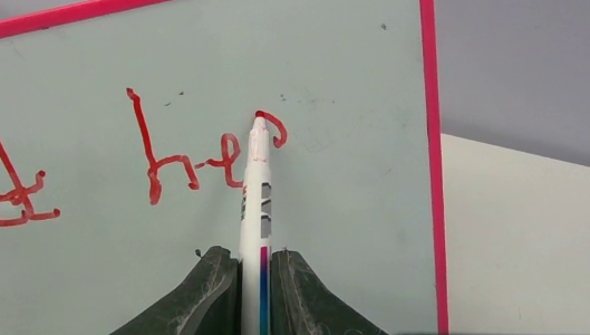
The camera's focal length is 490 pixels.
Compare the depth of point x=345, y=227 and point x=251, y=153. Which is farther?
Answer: Point x=345, y=227.
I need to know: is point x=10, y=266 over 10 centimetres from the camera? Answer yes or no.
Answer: Yes.
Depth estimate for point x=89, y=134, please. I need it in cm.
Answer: 18.1 centimetres.
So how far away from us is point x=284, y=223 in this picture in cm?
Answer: 20.8 centimetres.
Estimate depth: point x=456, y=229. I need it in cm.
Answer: 43.8 centimetres.
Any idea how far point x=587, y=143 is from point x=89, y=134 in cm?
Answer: 45.8 centimetres.
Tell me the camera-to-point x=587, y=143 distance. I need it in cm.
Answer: 47.3 centimetres.
